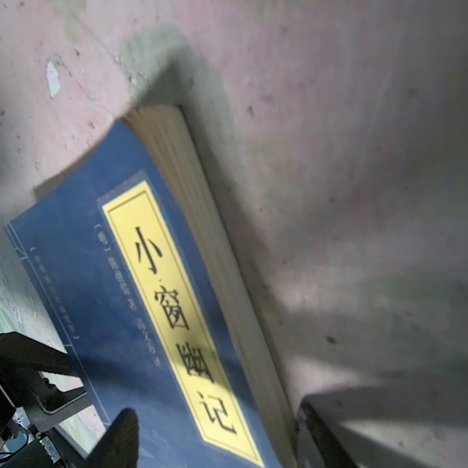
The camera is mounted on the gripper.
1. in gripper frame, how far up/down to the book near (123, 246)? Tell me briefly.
Go 2 inches up.
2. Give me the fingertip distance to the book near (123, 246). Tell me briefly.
The fingertips are 2 inches from the book near (123, 246).
